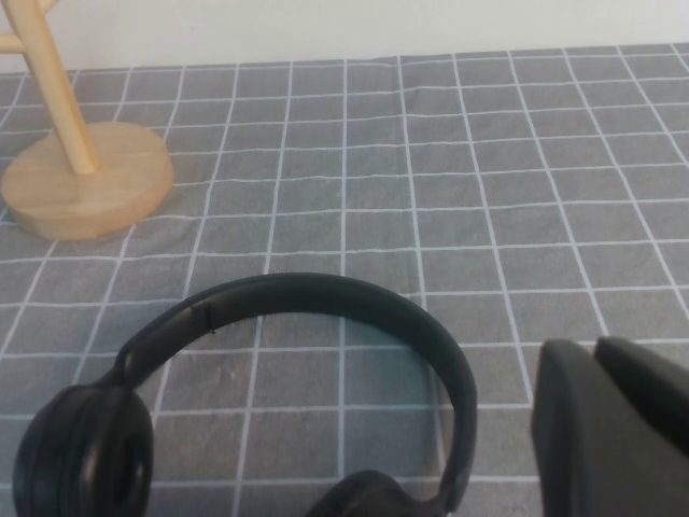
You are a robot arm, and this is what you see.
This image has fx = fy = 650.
Question: how far away is the spot at (571,83) from the camera in this shot
Answer in cm.
Answer: 57.5 centimeters

Question: What's the camera depth reading for the spot at (337,238)? Answer in cm.
Answer: 43.4 centimeters

Question: Where along the depth axis is the spot at (387,238), counting from the camera? Answer in cm.
Answer: 43.1 centimeters

Question: How far from the spot at (488,337) is the spot at (387,238)? Answer in cm.
Answer: 10.1 centimeters

Question: Quick one: the spot at (449,95) nearer the lens than the spot at (488,337)?
Answer: no

